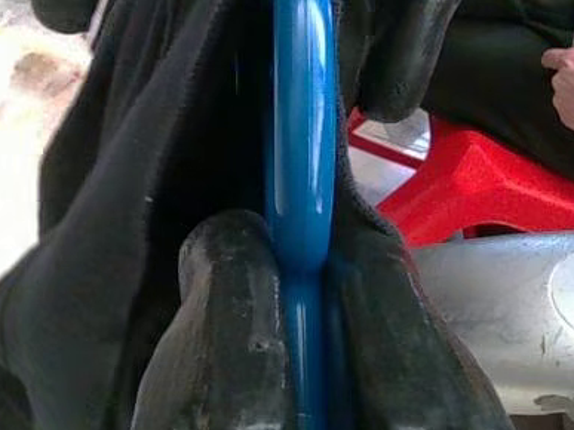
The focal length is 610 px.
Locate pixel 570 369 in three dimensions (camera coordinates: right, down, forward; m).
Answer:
(0.126, 0.069, 0.284)

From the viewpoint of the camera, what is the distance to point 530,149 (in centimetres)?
71.7

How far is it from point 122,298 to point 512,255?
24.2 centimetres

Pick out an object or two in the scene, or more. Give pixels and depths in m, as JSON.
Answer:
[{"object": "red plastic stool", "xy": [485, 187], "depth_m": 0.716}]

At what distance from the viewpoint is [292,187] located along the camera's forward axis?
0.080 metres

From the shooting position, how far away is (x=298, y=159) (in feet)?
0.261

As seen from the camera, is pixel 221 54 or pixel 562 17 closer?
pixel 221 54

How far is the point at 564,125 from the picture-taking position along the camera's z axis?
26.70 inches

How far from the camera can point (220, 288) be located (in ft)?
0.230

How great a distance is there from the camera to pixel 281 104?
0.080m

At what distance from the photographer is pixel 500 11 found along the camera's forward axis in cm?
68.1

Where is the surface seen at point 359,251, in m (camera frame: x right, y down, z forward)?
(0.010, 0.005, 0.081)

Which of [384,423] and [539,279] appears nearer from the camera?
[384,423]

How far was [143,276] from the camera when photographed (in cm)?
11.4

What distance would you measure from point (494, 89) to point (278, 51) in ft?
2.184

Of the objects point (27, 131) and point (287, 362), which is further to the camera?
point (27, 131)

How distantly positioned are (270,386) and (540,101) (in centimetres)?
69.4

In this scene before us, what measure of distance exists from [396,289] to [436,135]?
0.741 m
